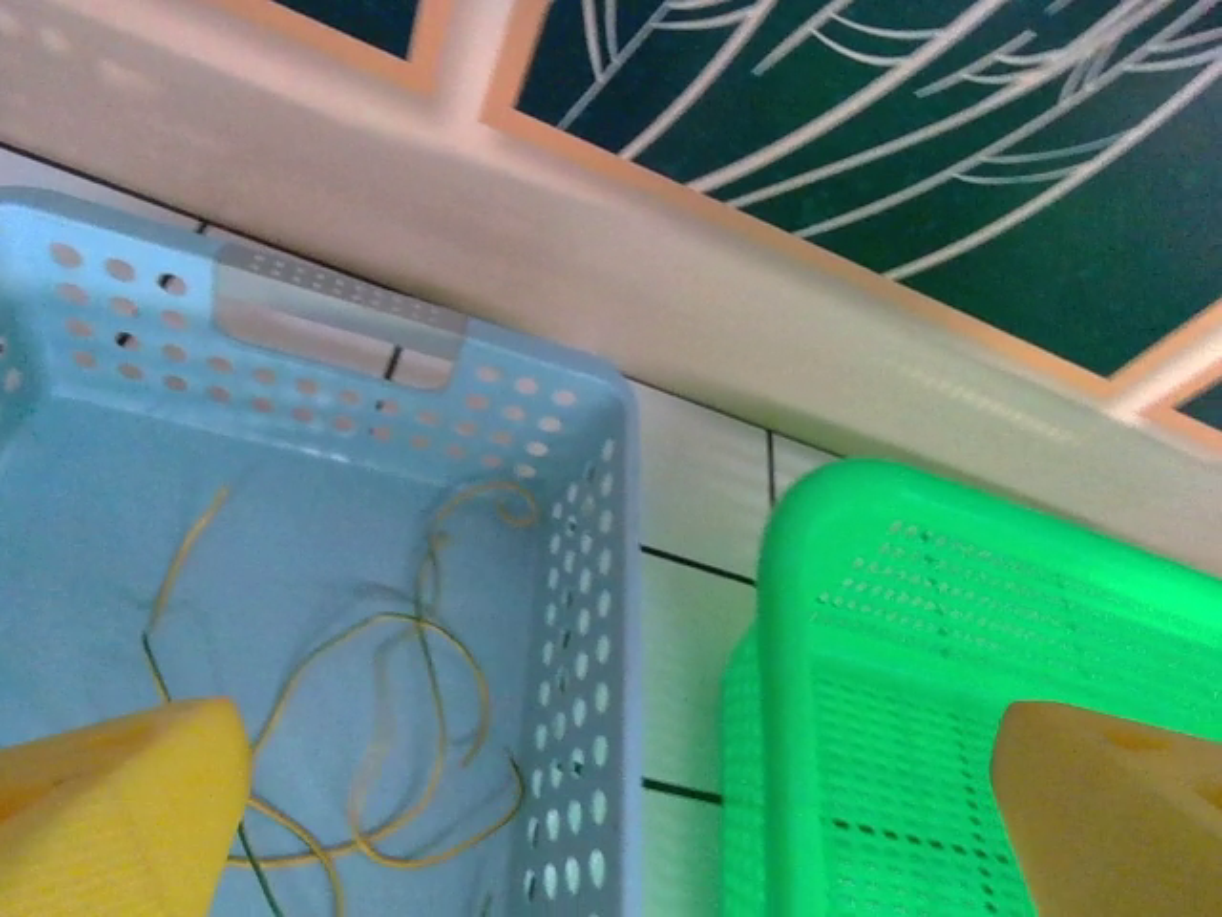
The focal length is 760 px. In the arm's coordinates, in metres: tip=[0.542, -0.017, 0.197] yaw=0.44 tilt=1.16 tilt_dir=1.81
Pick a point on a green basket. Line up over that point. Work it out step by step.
Green basket: at (927, 602)
Spot straight below the gripper: (373, 913)
Gap right in the picture ~ 0.207 m
Gap up in the picture ~ 0.123 m
Picture right, in the arm's axes = (cos(yaw), sin(yaw)) = (cos(0.44), sin(0.44)) = (0.905, 0.426)
Picture up, in the arm's axes = (-sin(yaw), cos(yaw)) = (-0.426, 0.905)
Move = gap right * picture right + gap up * picture up = 0.207 * (0.905, 0.426) + 0.123 * (-0.426, 0.905) = (0.135, 0.199) m
Goal = tip + move = (0.542, -0.017) + (0.135, 0.199) = (0.677, 0.182) m
Length of the move = sqrt(0.135**2 + 0.199**2) = 0.240 m
Lined up already (within 0.02 m)? 0.240 >= 0.02, so no
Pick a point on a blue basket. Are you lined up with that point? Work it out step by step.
Blue basket: at (180, 363)
Spot straight below the gripper: (373, 913)
Gap right in the picture ~ -0.102 m
Gap up in the picture ~ 0.157 m
Picture right, in the arm's axes = (cos(yaw), sin(yaw)) = (cos(0.44), sin(0.44)) = (0.905, 0.426)
Picture up, in the arm's axes = (-sin(yaw), cos(yaw)) = (-0.426, 0.905)
Move = gap right * picture right + gap up * picture up = -0.102 * (0.905, 0.426) + 0.157 * (-0.426, 0.905) = (-0.159, 0.099) m
Goal = tip + move = (0.542, -0.017) + (-0.159, 0.099) = (0.383, 0.082) m
Length of the move = sqrt((-0.159)**2 + 0.099**2) = 0.187 m
Lined up (within 0.02 m)? 0.187 >= 0.02, so no
